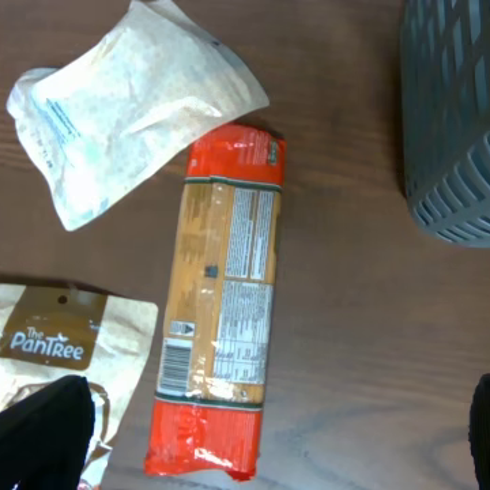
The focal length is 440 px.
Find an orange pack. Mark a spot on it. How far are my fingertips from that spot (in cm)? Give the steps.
Where the fingertips would meet: pixel (264, 401), depth ≈ 9.5 cm
Orange pack: pixel (206, 423), depth ≈ 34.3 cm
Ahead = object depth − fingertip depth = 34.3 − 9.5 = 24.8 cm
Right of the fingertips ≈ -4.8 cm
Down from the fingertips ≈ 10.5 cm
Distance = √(ahead² + right² + down²) = √(24.8² + (-4.8)² + 10.5²) = 27.4 cm
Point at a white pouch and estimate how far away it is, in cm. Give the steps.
Position in the image: (109, 113)
Edge pixels: (34, 161), (218, 41)
Span in pixels = √((218 − 34)² + (161 − 41)²) = 220 px
Actual span ≈ 19.8 cm
Depth = focal length × actual span ÷ span in pixels = 440 × 19.8 ÷ 220 = 39.6 cm
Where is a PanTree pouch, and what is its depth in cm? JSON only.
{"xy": [40, 334], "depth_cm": 34.9}
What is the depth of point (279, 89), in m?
0.42
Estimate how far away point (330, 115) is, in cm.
41.4
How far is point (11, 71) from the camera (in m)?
0.42
